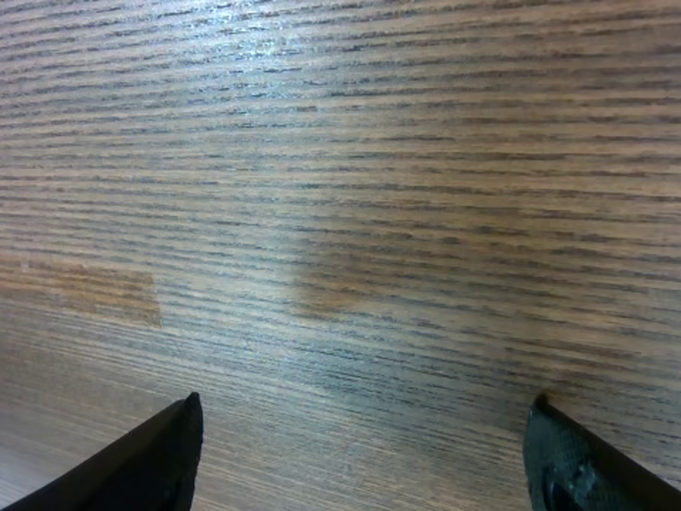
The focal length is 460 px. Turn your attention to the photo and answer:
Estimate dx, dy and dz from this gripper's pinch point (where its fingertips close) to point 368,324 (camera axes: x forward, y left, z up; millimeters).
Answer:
(6, -1, 19)

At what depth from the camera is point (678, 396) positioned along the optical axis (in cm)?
8.0

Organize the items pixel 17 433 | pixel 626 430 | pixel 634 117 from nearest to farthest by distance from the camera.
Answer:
pixel 634 117 < pixel 626 430 < pixel 17 433

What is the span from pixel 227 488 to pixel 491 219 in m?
0.13

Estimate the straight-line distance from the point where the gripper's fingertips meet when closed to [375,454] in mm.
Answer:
31

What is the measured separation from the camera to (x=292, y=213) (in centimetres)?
9.6

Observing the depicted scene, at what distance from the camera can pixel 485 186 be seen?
0.08m

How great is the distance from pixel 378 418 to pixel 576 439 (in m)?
0.05

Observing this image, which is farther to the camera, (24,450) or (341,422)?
(24,450)

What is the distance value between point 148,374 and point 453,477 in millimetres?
94

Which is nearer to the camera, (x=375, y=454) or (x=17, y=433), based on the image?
(x=375, y=454)

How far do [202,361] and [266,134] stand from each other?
0.233 ft

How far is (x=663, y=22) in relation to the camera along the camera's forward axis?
58mm

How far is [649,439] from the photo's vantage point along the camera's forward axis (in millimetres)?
86

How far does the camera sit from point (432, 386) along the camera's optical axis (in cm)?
10.2

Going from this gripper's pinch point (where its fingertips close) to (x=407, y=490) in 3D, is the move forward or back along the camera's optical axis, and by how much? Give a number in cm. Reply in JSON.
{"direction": "forward", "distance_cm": 2.6}

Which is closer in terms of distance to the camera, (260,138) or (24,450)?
(260,138)

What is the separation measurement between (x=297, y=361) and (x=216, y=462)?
62mm

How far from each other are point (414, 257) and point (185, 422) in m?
0.05

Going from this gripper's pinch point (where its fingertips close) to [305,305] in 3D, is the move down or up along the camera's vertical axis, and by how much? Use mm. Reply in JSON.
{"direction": "up", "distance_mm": 23}

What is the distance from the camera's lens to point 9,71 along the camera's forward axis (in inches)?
4.33

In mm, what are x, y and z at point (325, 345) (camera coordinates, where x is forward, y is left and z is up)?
(109, 3, -21)

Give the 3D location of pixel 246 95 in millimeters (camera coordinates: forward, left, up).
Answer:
(88, 18, 30)

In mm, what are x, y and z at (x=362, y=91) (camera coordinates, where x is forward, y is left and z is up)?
(79, -4, 28)

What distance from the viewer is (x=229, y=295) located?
11.5cm

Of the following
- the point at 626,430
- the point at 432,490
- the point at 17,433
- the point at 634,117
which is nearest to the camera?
the point at 634,117

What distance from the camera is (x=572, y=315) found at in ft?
0.27
